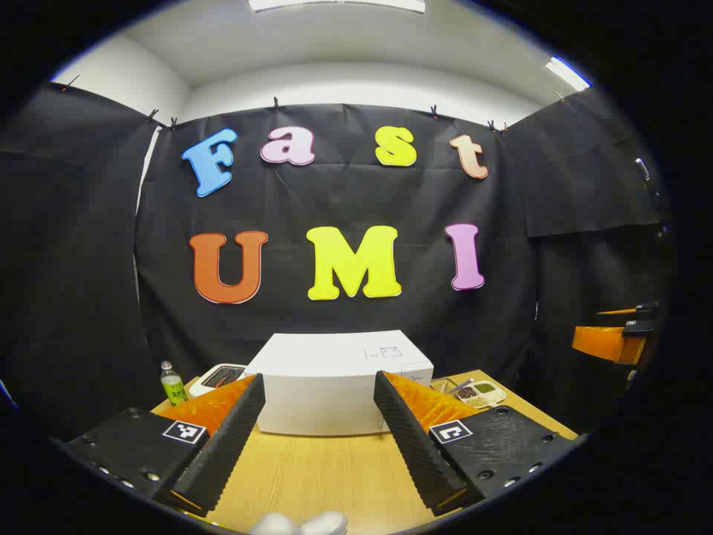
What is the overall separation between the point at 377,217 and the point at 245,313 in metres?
0.628

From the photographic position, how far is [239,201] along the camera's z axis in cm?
78.1

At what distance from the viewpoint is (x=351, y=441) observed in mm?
422

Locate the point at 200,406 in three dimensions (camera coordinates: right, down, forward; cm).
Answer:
(-7.7, 8.2, 8.1)

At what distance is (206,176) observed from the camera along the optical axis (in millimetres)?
743

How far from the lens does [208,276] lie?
728mm

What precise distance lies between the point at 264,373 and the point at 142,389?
73.0 centimetres

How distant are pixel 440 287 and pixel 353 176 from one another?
58.9 cm

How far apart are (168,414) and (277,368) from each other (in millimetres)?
384

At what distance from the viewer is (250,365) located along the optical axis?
0.411 m

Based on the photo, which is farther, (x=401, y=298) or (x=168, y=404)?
(x=401, y=298)

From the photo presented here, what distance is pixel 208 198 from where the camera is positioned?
75.0 centimetres

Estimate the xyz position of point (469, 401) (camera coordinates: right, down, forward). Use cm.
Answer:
(34.9, 43.8, 53.9)

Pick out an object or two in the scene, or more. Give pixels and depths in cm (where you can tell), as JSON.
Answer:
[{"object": "green bottle", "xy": [172, 385], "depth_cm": 38.4}, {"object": "wooden table", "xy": [312, 475]}, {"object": "white microwave oven", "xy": [333, 386], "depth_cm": 40.6}]

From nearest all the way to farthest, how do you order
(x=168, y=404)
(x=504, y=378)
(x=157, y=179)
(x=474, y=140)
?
1. (x=168, y=404)
2. (x=157, y=179)
3. (x=504, y=378)
4. (x=474, y=140)

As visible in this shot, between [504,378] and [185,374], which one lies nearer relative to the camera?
[185,374]

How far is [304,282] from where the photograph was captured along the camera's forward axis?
0.818 m

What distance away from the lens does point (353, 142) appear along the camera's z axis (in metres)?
0.866
